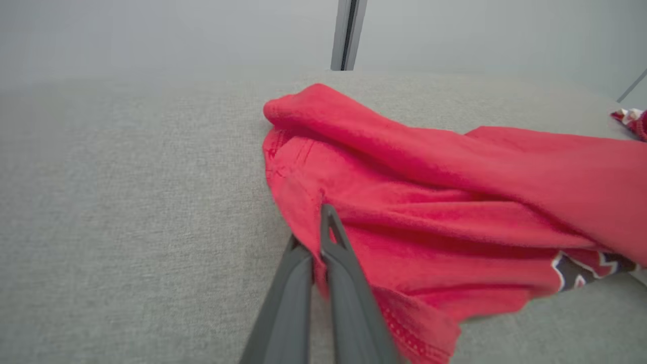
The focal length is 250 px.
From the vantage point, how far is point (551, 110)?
333 millimetres

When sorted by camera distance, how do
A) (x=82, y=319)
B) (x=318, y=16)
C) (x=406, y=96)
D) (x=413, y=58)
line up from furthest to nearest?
(x=413, y=58) → (x=318, y=16) → (x=406, y=96) → (x=82, y=319)

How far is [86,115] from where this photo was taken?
0.234 m

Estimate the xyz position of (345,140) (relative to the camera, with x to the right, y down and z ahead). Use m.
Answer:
(0.018, -0.042, 0.190)

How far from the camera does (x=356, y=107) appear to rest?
205 mm

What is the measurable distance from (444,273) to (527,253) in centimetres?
5.4

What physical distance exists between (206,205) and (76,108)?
209 millimetres

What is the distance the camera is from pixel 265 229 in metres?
0.161

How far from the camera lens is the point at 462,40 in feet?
2.105

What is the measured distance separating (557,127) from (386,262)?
32.0cm

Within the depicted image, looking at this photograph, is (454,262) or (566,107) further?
(566,107)

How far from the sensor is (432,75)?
38.5 centimetres

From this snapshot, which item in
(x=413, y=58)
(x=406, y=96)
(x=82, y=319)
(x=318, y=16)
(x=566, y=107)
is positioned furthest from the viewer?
(x=413, y=58)

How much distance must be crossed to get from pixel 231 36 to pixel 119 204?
0.559 m

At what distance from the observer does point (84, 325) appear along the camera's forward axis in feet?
0.390

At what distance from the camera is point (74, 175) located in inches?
7.00

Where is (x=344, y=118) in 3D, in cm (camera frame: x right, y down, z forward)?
(1.7, -6.1, 19.6)

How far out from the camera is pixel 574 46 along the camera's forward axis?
69.1 cm

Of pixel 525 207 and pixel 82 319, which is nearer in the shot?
pixel 82 319

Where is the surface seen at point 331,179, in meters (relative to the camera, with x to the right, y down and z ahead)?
(0.006, -0.010, 0.175)

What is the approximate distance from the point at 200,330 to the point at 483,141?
277 millimetres

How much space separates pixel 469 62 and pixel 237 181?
79.3cm

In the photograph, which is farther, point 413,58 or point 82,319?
point 413,58
